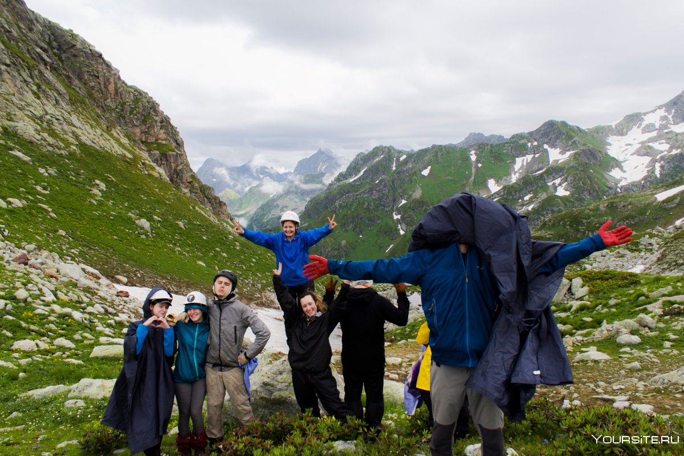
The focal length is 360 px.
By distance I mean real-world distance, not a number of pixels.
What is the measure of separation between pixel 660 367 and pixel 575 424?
7.33 m

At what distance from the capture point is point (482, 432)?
5094 mm

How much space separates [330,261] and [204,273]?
2833 cm

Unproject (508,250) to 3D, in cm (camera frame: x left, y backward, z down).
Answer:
(-214, -464, 29)

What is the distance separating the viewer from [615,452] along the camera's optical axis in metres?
5.00

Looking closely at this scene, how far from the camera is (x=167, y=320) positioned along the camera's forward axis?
25.5 ft

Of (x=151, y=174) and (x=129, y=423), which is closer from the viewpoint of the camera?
(x=129, y=423)

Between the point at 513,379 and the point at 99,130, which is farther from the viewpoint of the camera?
the point at 99,130

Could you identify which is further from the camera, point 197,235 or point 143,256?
point 197,235

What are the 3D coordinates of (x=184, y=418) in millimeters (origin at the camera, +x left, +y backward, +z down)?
(3145, -7211, 3818)

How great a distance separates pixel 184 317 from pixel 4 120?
1721 inches

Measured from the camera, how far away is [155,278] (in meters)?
24.7

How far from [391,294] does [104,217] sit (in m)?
30.2

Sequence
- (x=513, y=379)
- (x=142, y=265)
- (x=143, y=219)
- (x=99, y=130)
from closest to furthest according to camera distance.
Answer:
(x=513, y=379)
(x=142, y=265)
(x=143, y=219)
(x=99, y=130)

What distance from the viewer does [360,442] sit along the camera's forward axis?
604 cm

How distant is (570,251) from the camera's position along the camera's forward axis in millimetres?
4719

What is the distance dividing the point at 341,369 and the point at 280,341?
24.4ft

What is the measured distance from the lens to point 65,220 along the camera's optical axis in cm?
2616

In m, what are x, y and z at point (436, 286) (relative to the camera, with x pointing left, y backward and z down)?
(-1.37, -5.20, 0.84)

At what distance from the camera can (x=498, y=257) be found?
15.2ft

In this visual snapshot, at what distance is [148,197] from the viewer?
139ft

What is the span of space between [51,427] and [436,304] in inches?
362

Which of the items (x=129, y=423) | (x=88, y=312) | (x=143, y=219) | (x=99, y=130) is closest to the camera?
(x=129, y=423)
